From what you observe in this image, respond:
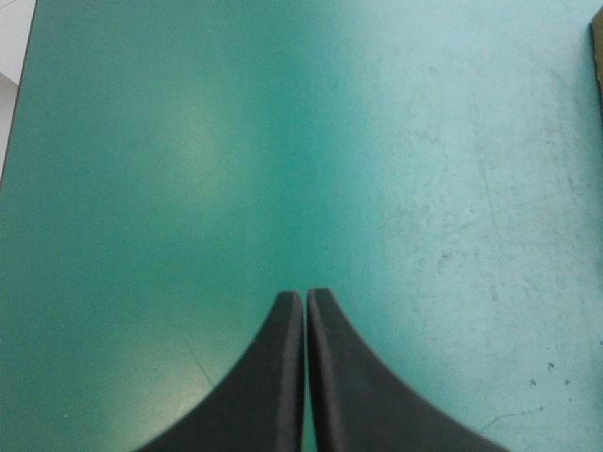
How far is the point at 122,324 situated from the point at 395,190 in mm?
188

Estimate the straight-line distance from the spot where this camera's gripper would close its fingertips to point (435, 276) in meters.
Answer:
0.17

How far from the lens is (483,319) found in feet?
0.87

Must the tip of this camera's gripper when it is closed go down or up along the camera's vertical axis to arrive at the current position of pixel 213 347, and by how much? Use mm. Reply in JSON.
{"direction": "down", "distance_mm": 55}

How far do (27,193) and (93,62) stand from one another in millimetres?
107

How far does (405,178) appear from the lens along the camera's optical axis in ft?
0.96

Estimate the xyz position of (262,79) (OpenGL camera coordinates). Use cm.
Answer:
(-2.5, 8.7, -32.8)

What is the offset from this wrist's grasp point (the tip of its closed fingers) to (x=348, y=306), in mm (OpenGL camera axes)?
(28, -30, -155)

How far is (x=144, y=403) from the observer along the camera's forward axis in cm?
27.2

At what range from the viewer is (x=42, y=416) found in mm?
277

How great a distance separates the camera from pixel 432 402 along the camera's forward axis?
0.26m

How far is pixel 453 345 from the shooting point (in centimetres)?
26.3

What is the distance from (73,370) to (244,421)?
0.26m

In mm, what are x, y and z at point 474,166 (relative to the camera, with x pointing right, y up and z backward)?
(110, 23, -291)

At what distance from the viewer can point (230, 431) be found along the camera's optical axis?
0.204 feet

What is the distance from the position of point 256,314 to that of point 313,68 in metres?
0.17

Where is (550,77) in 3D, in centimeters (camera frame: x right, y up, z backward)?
(16.3, 8.1, -30.3)

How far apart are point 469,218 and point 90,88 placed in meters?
0.28

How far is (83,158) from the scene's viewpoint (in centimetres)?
32.4

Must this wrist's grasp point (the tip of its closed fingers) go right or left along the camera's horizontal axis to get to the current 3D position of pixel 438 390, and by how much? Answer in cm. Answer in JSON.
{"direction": "right", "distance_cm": 7.5}

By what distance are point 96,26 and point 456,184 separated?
0.29 metres

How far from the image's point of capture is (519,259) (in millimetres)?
271
